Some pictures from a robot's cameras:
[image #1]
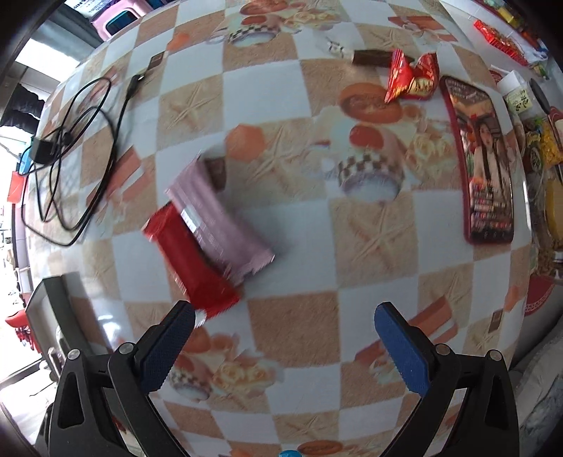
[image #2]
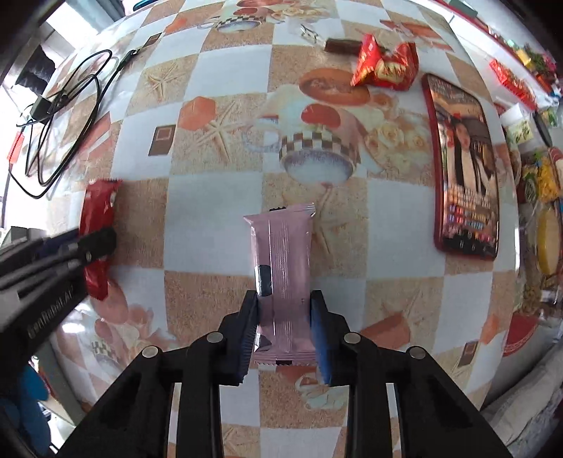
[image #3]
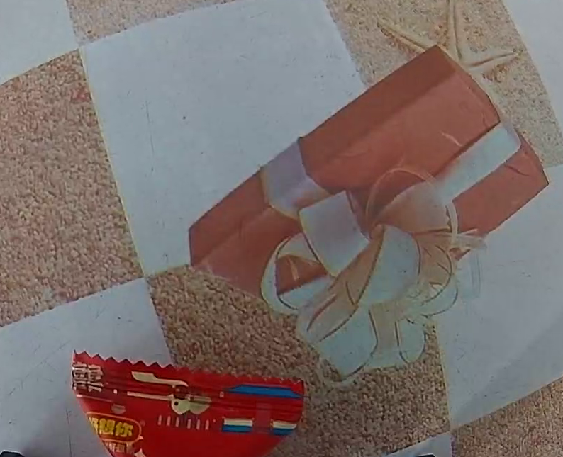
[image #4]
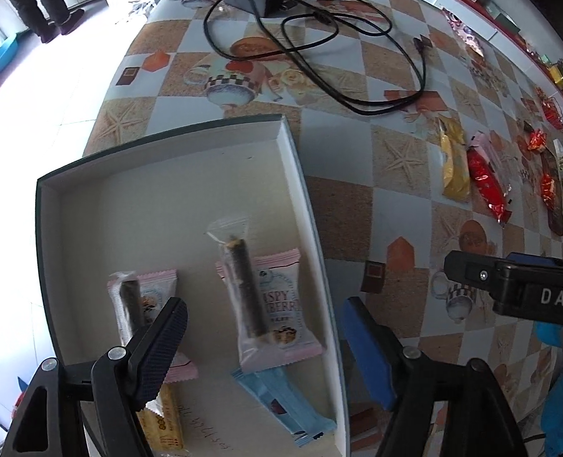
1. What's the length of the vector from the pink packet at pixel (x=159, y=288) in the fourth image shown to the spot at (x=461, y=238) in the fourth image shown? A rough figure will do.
273 millimetres.
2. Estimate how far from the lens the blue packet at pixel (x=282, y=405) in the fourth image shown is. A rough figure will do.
156 millimetres.
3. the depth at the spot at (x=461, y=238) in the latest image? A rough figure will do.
214 millimetres.
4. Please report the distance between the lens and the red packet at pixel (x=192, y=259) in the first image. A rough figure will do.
130 millimetres.
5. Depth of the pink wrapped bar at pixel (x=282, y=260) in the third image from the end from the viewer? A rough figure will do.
117 millimetres.
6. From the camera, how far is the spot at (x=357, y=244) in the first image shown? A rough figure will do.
135 millimetres.
